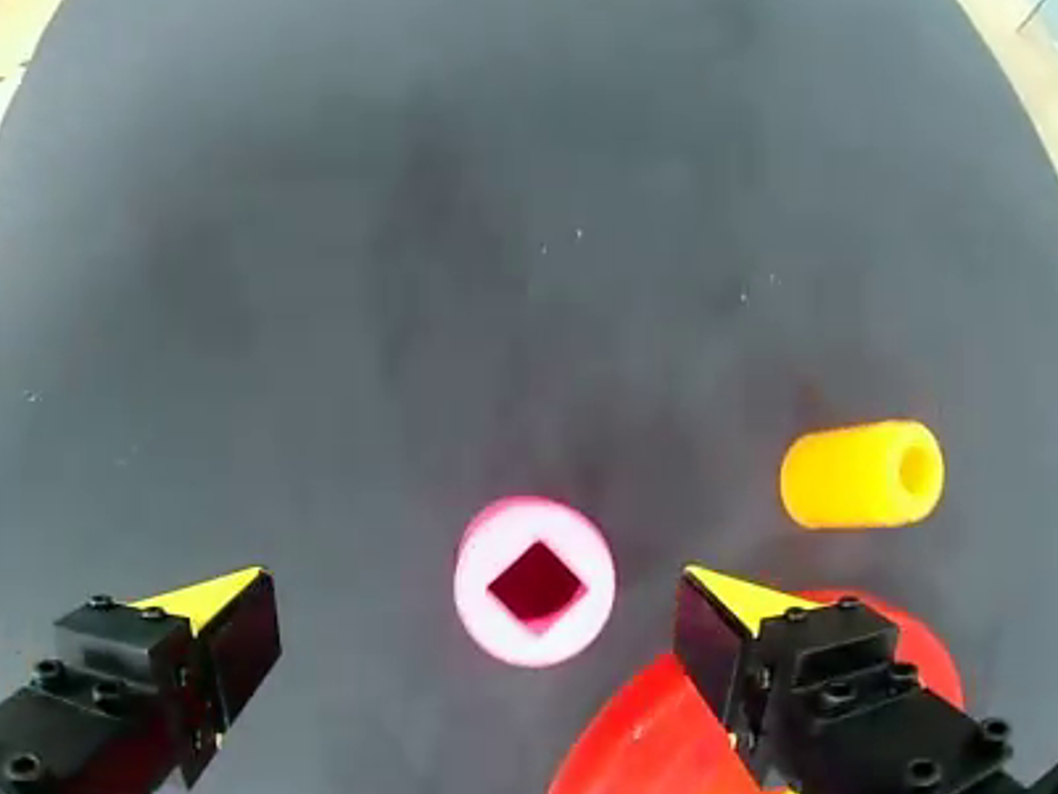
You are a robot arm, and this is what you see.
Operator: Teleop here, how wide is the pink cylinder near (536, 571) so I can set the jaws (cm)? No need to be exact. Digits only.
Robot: 3
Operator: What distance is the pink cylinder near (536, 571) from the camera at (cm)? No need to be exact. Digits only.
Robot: 11
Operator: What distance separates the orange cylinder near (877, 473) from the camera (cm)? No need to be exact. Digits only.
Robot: 12
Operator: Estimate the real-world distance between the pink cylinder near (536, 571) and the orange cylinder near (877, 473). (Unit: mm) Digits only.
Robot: 93
